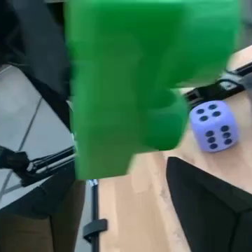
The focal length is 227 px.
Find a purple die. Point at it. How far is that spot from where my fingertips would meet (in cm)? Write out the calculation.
Where the fingertips would meet: at (125, 165), depth ≈ 10.9 cm
Purple die: at (214, 126), depth ≈ 43.7 cm
Forward = object depth - fingertip depth = 43.7 - 10.9 = 32.8 cm
Right of the fingertips ≈ 20.4 cm
Down from the fingertips ≈ -2.0 cm
Total distance = √(forward² + right² + down²) = √(32.8² + 20.4² + (-2.0)²) = 38.7 cm
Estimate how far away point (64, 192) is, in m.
0.070
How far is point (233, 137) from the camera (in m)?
0.452
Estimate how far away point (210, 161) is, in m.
0.470
